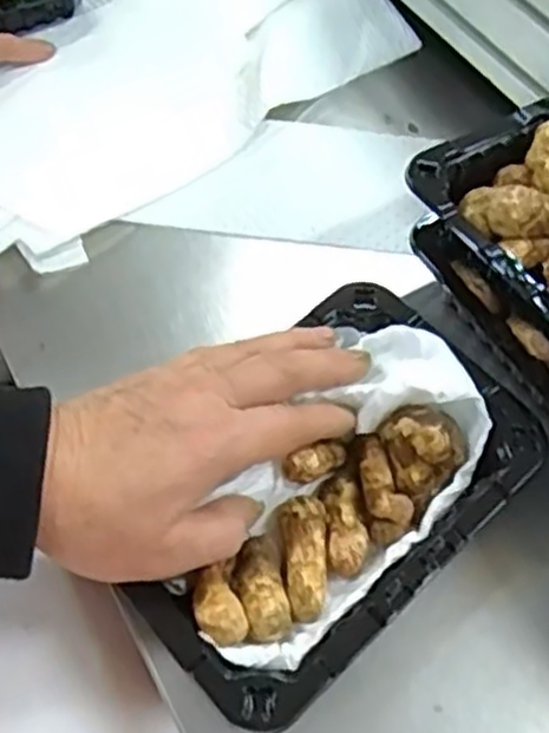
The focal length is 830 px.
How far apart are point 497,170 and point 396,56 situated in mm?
180

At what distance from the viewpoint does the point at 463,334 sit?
46.4 centimetres

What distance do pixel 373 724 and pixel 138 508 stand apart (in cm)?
13.8

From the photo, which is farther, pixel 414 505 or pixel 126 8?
pixel 126 8

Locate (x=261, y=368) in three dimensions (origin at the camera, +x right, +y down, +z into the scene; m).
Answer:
(-0.006, 0.000, 0.361)

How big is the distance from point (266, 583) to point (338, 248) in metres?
0.217

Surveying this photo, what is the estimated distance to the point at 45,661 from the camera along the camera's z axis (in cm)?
38.5

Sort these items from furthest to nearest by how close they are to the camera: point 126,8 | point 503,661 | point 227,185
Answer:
point 126,8 → point 227,185 → point 503,661

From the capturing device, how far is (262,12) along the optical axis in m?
0.570

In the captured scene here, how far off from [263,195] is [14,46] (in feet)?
0.652

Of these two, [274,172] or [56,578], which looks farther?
[274,172]

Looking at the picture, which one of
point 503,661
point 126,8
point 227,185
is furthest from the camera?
point 126,8

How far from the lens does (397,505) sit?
37.5 centimetres

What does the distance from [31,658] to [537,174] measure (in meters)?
0.341

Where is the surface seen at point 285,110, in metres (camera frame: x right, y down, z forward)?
(0.007, -0.171, 0.534)

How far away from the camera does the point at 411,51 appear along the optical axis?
1.907ft

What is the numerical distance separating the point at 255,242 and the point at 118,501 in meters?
0.216

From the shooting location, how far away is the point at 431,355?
39.2 centimetres

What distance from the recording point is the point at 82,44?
1.814ft

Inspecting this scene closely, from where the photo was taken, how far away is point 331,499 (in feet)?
1.271

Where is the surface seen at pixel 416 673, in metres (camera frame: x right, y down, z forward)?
(0.061, 0.130, 0.370)

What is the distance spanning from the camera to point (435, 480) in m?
0.382
